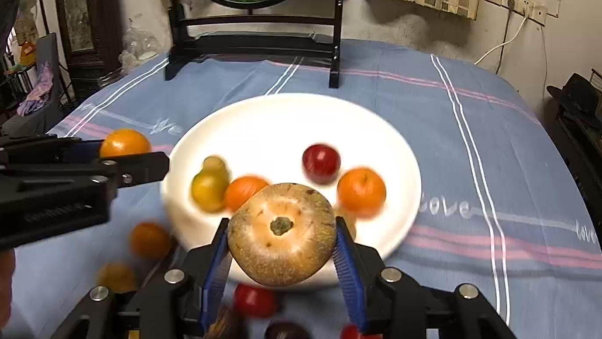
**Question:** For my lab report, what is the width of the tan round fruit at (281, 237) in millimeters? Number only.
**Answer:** 43

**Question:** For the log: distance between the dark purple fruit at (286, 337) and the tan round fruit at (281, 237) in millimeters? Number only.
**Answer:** 102

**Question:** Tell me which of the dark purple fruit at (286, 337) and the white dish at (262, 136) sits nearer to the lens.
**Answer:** dark purple fruit

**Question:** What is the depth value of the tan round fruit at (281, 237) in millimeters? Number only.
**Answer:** 95

